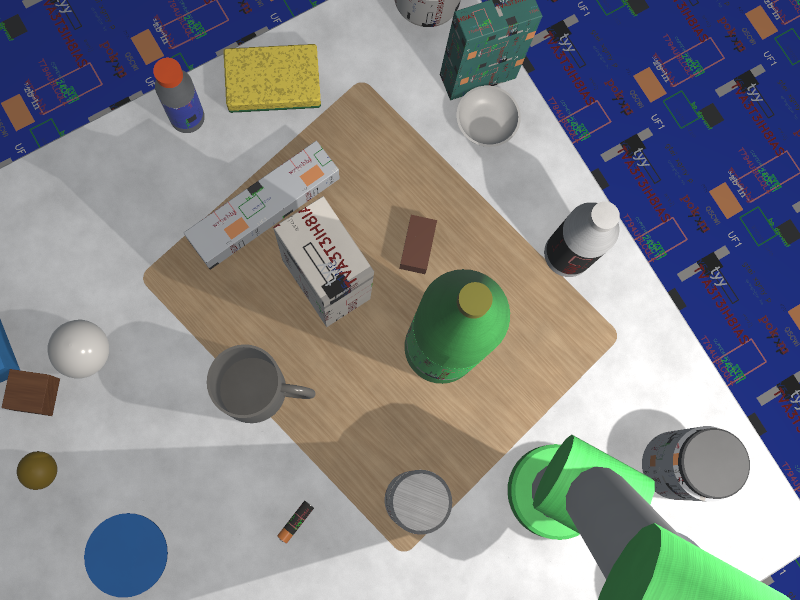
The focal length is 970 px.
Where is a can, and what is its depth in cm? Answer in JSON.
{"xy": [418, 501], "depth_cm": 100.6}
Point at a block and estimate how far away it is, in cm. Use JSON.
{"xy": [30, 392], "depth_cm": 108.1}
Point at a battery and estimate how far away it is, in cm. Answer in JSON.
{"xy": [295, 522], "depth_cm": 110.0}
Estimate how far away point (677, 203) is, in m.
2.156
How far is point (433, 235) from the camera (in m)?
1.157
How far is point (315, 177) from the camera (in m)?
1.151
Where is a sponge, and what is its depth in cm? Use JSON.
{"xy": [271, 78], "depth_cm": 118.3}
